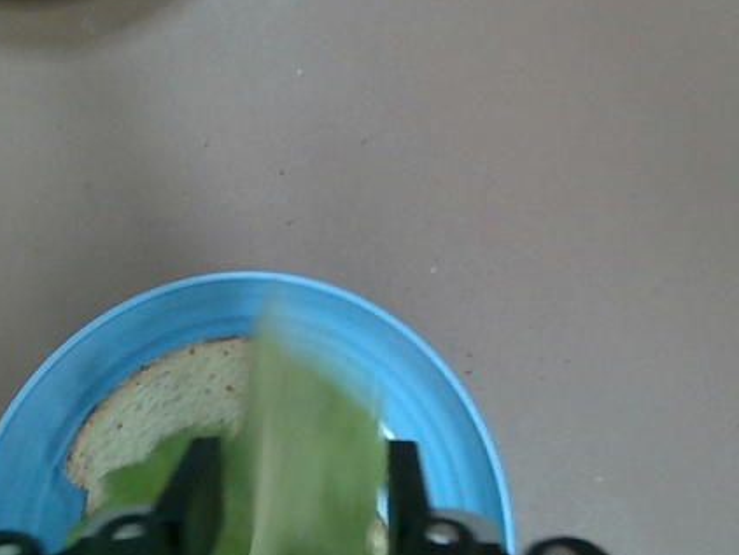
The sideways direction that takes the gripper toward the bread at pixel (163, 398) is left.
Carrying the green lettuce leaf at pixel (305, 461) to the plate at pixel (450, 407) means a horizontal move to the right in the frame.
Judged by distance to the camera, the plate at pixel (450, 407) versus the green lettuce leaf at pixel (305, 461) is farther.
